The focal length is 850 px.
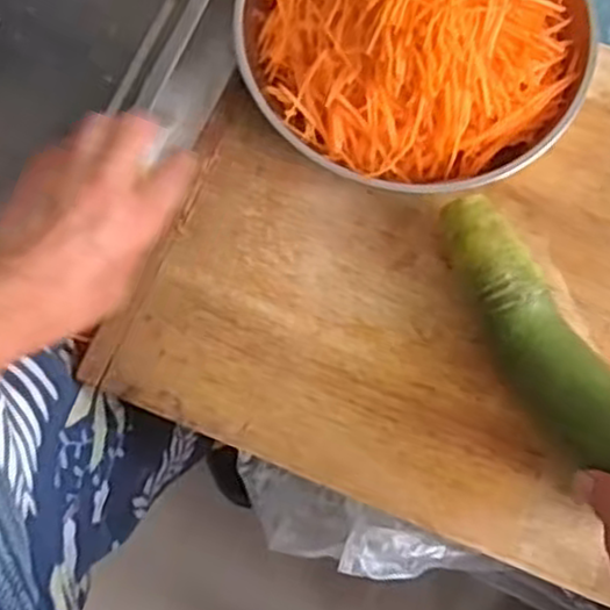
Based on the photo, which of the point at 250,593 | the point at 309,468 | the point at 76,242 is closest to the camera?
the point at 76,242

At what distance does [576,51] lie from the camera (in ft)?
1.86

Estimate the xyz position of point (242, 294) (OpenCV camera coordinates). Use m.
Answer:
(-0.041, -0.008, 0.576)

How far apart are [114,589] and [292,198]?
3.120ft

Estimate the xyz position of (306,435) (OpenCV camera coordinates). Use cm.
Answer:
(0.2, 8.2, 55.1)

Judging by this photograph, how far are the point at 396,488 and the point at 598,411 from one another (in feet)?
0.46

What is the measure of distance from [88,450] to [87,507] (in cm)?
3.7

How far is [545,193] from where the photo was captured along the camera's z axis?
58.0cm

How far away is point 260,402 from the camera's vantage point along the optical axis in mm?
556

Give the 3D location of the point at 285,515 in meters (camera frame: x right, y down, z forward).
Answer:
(-0.011, 0.134, 0.563)

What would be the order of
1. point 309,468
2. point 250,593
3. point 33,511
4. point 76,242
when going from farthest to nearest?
1. point 250,593
2. point 309,468
3. point 33,511
4. point 76,242

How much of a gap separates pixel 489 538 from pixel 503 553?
12 millimetres

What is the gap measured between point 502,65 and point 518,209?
0.10 meters

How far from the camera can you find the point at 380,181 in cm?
56.7

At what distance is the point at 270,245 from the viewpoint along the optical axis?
58.3 cm

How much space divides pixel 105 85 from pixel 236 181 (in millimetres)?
126

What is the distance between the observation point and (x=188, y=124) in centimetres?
62.0

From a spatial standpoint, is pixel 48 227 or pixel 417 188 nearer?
pixel 48 227

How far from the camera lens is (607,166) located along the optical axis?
58.0 centimetres

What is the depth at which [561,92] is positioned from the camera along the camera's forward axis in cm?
56.7

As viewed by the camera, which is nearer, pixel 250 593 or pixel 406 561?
pixel 406 561

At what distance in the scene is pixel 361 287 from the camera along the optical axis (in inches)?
22.54
